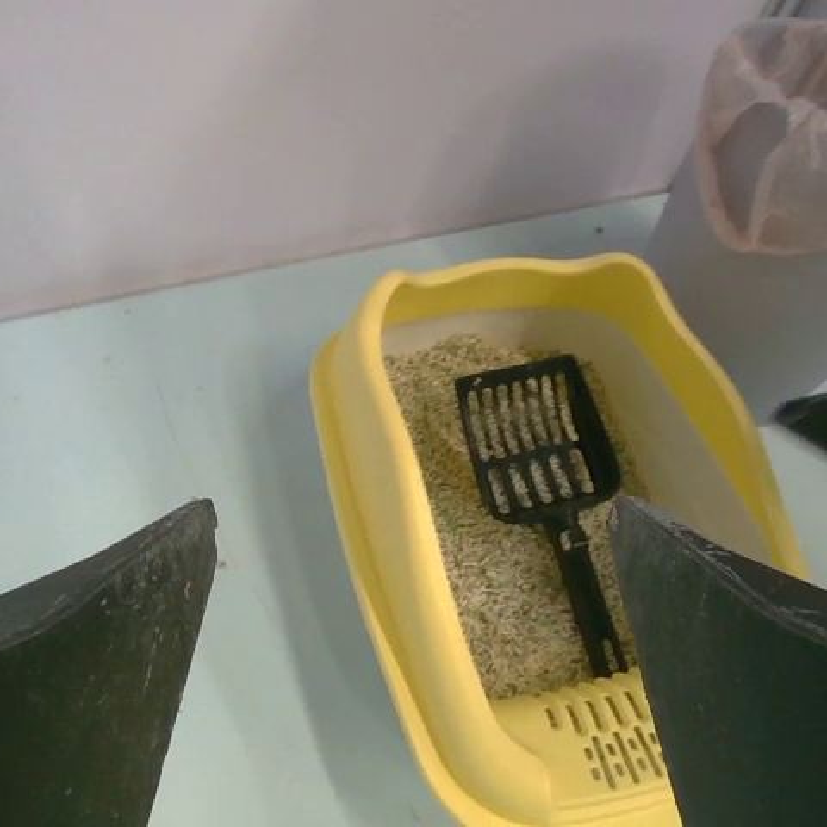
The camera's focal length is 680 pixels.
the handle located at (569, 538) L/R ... right
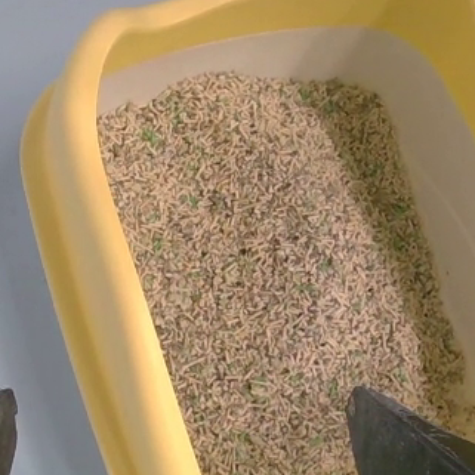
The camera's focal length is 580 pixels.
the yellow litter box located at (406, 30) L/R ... right
